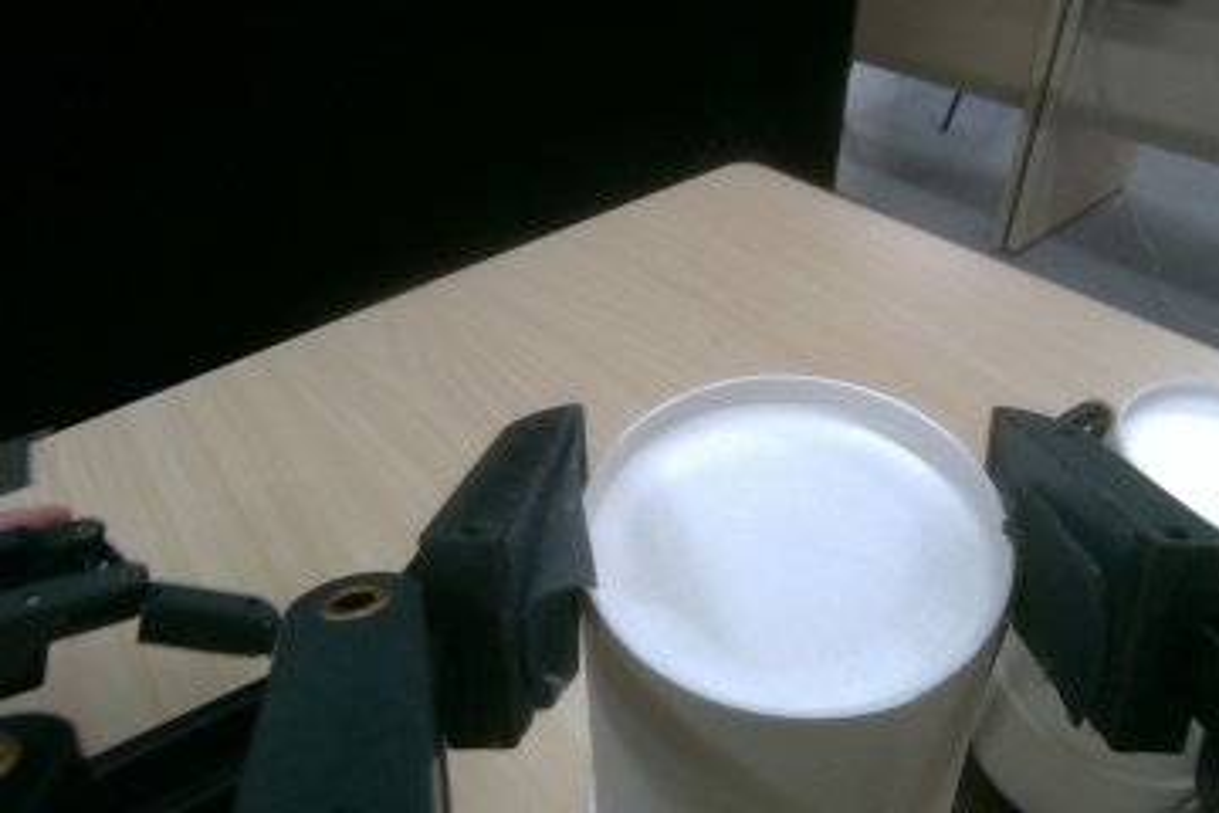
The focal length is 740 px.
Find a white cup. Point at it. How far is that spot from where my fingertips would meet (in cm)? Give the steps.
Where the fingertips would meet: pixel (774, 449), depth ≈ 11.2 cm
White cup: pixel (797, 560), depth ≈ 8.7 cm
Forward = object depth - fingertip depth = 8.7 - 11.2 = -2.5 cm
Right of the fingertips ≈ 0.1 cm
Down from the fingertips ≈ 1.2 cm
Total distance = sqrt(forward^2 + right^2 + down^2) = sqrt((-2.5)^2 + 0.1^2 + 1.2^2) = 2.8 cm
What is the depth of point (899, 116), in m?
2.392
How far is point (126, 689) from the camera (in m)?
0.284
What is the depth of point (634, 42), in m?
1.124
